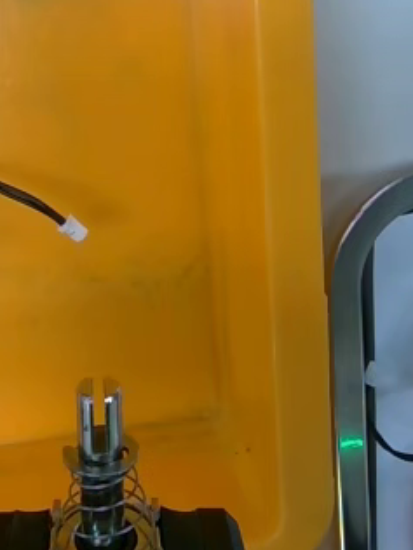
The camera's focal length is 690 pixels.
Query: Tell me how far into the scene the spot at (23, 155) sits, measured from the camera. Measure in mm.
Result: I'd say 231 millimetres.
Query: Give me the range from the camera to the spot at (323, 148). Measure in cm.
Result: The spot at (323, 148) sits about 25.6 centimetres away.
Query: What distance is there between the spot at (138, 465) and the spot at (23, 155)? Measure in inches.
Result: 4.8 inches or so.
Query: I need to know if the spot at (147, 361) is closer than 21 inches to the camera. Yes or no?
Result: Yes
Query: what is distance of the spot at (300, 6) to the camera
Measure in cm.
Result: Looks like 17.0 centimetres.
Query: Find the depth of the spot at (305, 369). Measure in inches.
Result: Estimated at 8.1 inches.
